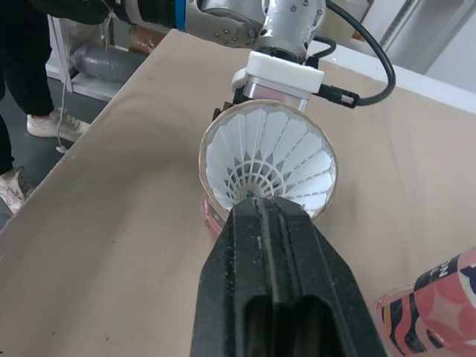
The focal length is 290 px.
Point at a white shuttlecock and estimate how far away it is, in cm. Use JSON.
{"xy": [268, 160], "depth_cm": 17.6}
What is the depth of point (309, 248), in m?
0.07
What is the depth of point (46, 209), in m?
0.24
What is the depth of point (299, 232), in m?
0.07
